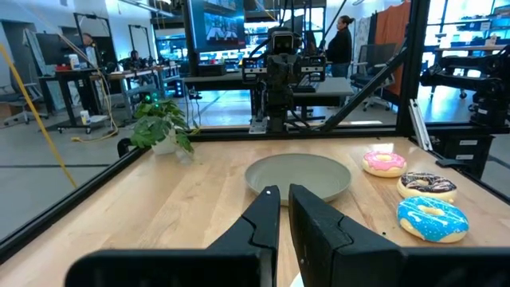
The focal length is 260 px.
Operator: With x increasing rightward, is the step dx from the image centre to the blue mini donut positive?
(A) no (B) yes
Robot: (B) yes
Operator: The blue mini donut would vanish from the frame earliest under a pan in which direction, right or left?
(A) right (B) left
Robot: (B) left
